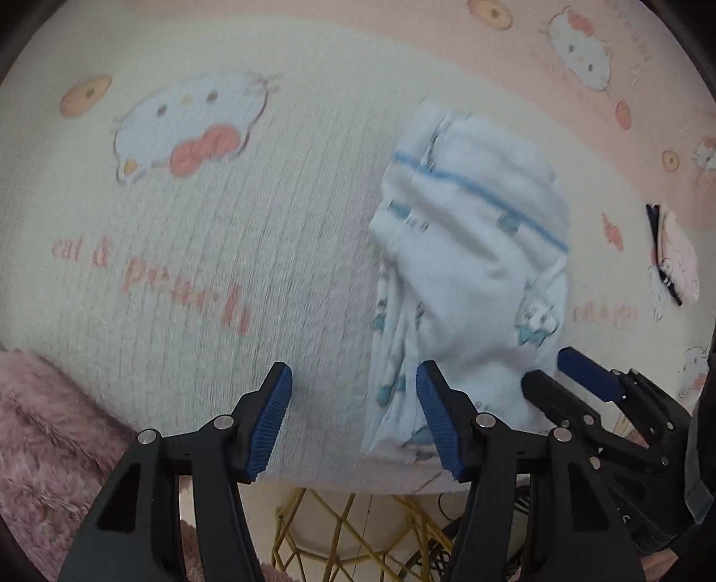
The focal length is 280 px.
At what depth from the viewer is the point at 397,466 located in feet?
0.410

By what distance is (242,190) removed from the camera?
0.424 feet

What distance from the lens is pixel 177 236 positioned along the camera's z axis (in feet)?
0.391

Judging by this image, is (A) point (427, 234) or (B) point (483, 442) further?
(A) point (427, 234)

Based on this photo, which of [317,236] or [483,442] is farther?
[317,236]

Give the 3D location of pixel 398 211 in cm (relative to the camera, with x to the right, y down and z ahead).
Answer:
(1.9, -3.7, 11.7)

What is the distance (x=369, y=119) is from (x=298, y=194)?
0.069m

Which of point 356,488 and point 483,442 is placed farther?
point 356,488

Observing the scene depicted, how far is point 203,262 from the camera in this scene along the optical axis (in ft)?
0.397

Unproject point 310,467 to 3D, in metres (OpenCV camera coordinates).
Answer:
(-0.023, 0.087, 0.120)

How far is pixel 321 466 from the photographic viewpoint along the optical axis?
0.121m

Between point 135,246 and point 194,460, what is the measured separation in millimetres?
122

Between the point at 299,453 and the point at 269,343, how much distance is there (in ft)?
0.190

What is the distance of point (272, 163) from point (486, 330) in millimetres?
136

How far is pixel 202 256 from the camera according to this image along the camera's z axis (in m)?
0.121

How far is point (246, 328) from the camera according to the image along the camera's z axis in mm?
123

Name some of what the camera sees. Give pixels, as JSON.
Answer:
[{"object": "fuzzy pink rug", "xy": [49, 425]}]

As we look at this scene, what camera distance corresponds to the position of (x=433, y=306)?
109mm
